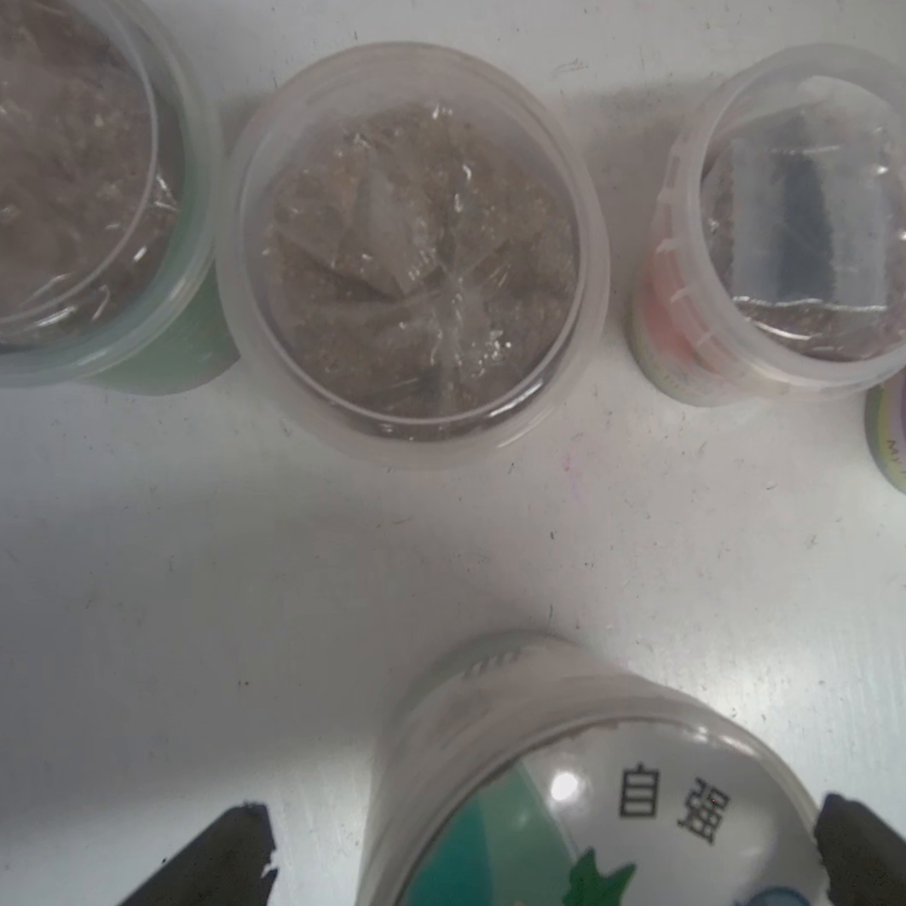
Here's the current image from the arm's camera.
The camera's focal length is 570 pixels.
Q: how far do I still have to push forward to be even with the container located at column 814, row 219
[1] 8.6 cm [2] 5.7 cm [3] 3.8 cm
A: [1]
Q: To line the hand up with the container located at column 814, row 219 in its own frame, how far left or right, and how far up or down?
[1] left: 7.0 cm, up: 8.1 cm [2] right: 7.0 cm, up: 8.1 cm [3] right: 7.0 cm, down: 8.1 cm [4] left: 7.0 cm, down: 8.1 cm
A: [2]
